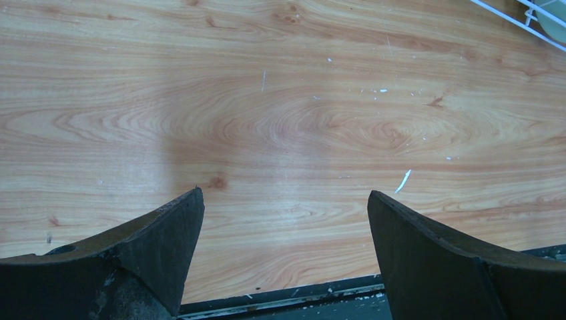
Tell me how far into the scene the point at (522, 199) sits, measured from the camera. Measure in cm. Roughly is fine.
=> 40
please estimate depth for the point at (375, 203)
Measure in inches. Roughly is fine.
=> 5
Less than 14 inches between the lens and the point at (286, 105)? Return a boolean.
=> true
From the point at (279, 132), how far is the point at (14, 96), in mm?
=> 206
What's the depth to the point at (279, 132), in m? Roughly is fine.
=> 0.28
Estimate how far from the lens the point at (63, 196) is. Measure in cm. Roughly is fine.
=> 23
